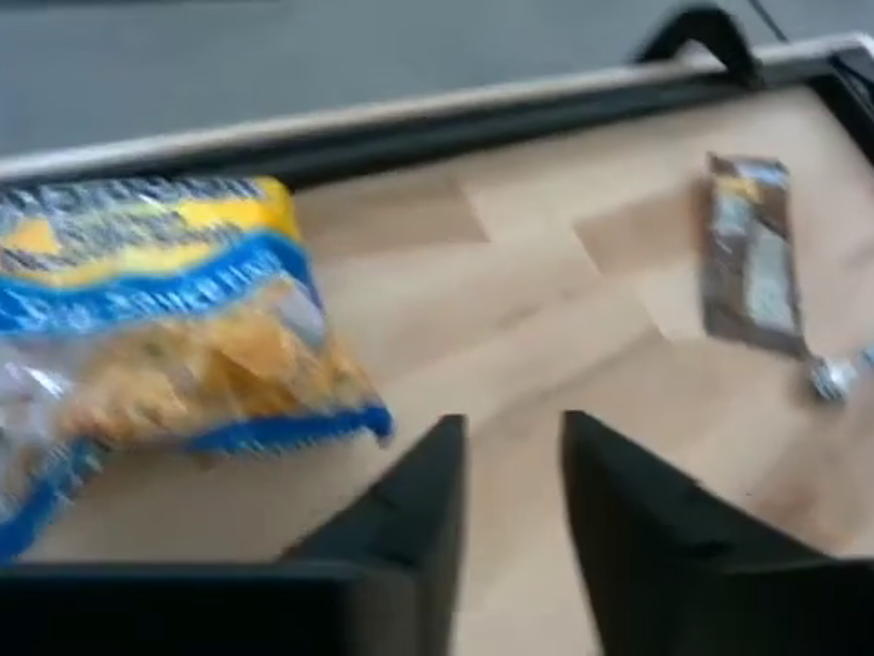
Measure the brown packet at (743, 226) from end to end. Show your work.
Physical size ≈ 12.1 cm
Edges: (736, 156), (756, 347)
Size in pixels = √((756 - 736)² + (347 - 156)²) = 192 px
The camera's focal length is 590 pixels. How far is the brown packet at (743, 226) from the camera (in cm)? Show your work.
Depth = focal length × physical size / size in pixels = 590 × 12.1 / 192 = 37.2 cm
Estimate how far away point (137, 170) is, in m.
0.216
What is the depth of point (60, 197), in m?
0.180
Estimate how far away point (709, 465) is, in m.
0.289
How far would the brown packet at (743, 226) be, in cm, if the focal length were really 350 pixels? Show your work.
Depth = focal length × physical size / size in pixels = 350 × 12.1 / 192 = 22.1 cm
